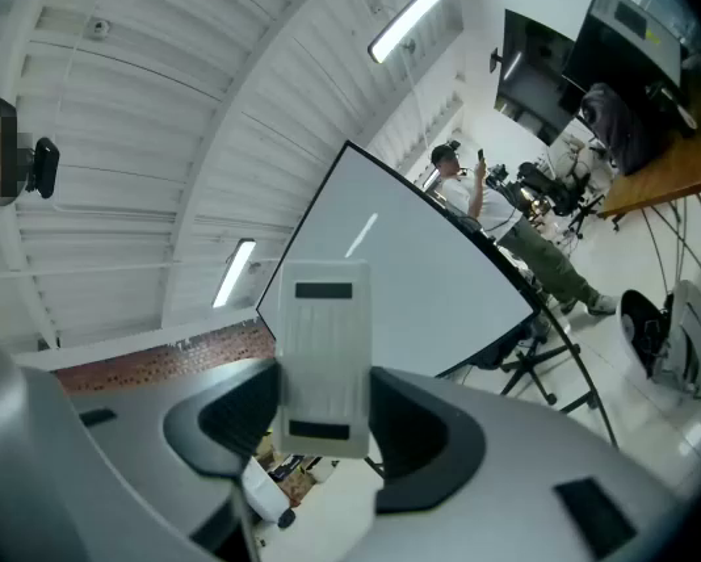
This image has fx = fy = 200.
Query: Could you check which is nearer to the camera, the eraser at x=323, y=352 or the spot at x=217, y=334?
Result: The eraser at x=323, y=352.
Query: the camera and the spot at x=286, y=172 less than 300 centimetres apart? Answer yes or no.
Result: Yes.
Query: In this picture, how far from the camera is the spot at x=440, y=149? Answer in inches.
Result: 54.5 inches.
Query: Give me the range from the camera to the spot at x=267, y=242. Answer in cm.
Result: 278.1 centimetres.
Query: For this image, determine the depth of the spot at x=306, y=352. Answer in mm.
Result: 102 millimetres.
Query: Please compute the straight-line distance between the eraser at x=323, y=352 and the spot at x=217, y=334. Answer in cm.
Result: 342.5 centimetres.
